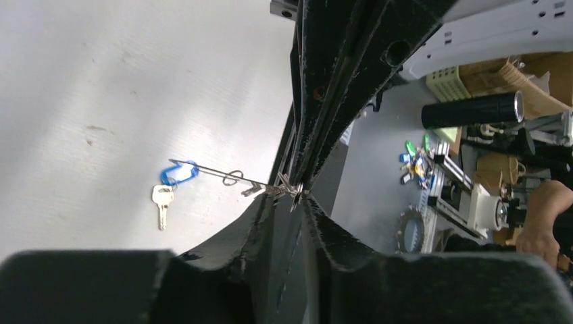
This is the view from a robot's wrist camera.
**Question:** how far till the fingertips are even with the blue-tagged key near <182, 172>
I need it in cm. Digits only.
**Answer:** 14.7

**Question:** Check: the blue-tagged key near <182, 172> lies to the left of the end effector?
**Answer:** yes

